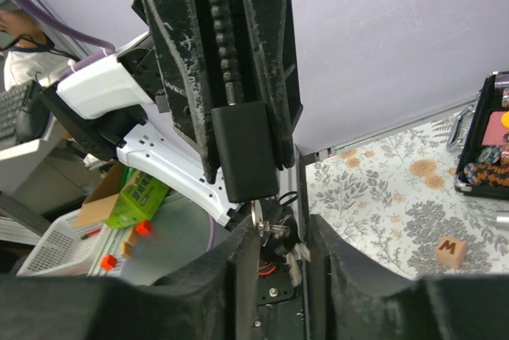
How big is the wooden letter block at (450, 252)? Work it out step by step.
Real size ≈ 4.0 cm
Endpoints: (445, 265), (456, 239)
Size in the image = √((456 - 445)² + (265 - 239)²) = 28 px
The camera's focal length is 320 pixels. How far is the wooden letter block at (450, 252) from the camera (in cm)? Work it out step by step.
Depth = focal length × real size / size in the image = 320 × 4.0 / 28 = 45.7 cm
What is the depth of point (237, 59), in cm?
12.3
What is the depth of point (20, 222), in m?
1.932
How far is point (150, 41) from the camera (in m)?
0.273
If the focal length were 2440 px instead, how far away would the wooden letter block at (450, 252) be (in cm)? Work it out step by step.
Depth = focal length × real size / size in the image = 2440 × 4.0 / 28 = 348.6 cm
